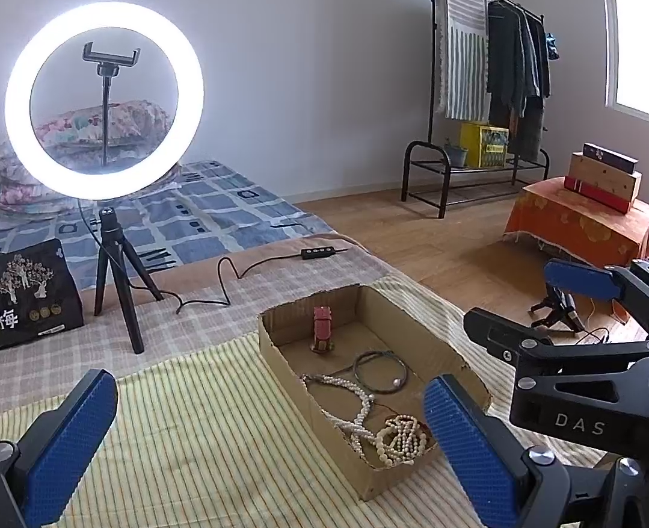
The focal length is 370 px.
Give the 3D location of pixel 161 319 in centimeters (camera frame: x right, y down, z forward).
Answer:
(-24.9, 8.6, 52.7)

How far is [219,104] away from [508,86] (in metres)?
1.721

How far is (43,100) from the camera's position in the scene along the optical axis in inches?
43.55

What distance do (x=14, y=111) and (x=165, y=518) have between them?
1.545 feet

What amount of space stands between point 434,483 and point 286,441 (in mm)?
161

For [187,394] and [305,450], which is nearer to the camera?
[305,450]

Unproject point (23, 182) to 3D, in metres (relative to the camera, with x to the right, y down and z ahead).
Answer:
(-0.915, -0.262, 0.845)

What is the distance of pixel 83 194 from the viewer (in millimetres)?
394

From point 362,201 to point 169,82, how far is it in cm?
177.5

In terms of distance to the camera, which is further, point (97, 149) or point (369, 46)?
point (369, 46)

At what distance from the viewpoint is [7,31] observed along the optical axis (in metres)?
0.878

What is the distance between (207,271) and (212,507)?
18.06 inches

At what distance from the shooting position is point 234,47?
1.506 meters

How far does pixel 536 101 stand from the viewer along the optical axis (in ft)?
6.689

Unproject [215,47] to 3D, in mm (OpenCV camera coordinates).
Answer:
(-470, -1008, 1455)

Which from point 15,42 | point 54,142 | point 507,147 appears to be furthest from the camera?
point 507,147

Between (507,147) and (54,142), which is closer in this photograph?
(54,142)

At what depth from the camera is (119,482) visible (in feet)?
0.903

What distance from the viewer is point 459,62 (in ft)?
5.878

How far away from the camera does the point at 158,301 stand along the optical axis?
1.870ft

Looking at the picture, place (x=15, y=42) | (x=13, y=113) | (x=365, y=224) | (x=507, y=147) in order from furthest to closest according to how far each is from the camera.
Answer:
(x=507, y=147)
(x=365, y=224)
(x=15, y=42)
(x=13, y=113)

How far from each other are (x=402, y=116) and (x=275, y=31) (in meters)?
0.988

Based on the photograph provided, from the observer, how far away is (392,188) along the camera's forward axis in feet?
7.829
